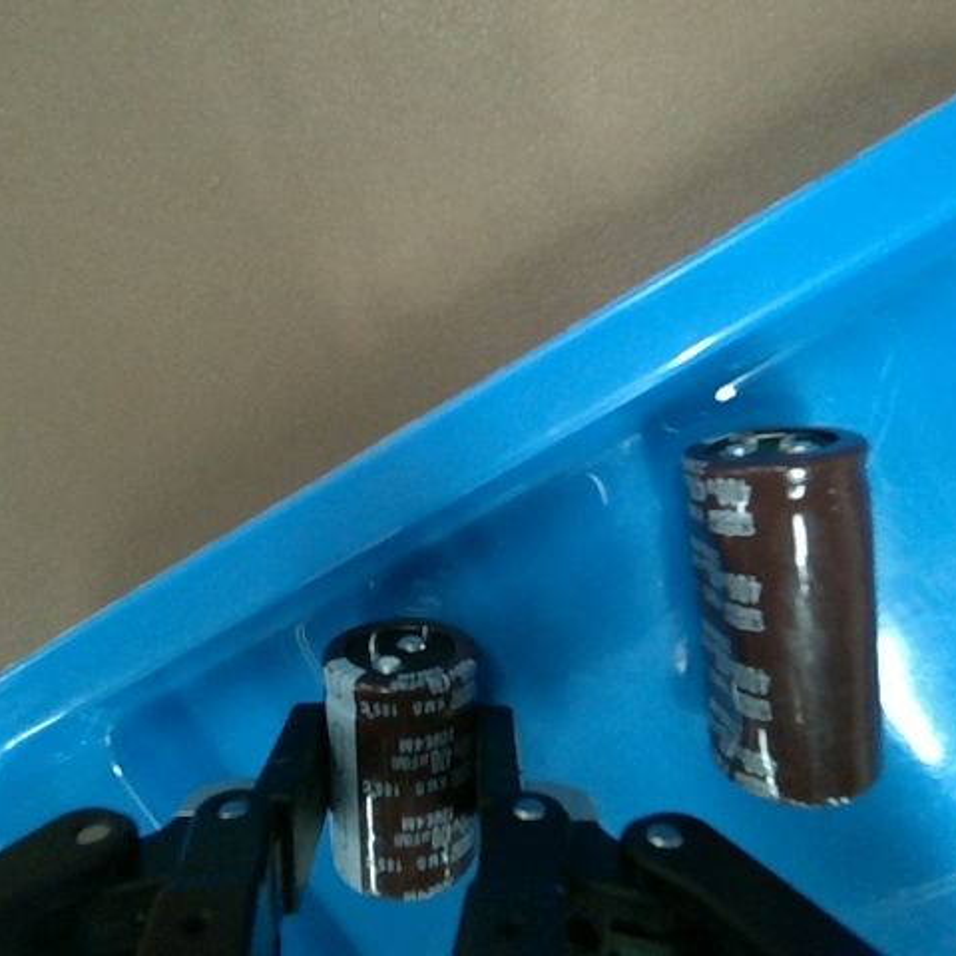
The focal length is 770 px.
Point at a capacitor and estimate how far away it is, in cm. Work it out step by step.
Pixel: (403, 757)
Endpoints: (399, 620), (403, 899)
Apparent span = sqrt((403 - 399)^2 + (899 - 620)^2) = 279 px
Physical span ≈ 5.2 cm
Depth = focal length * physical span / apparent span = 770 * 5.2 / 279 = 14.4 cm
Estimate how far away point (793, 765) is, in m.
0.13
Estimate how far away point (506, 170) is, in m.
0.14
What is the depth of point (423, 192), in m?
0.14
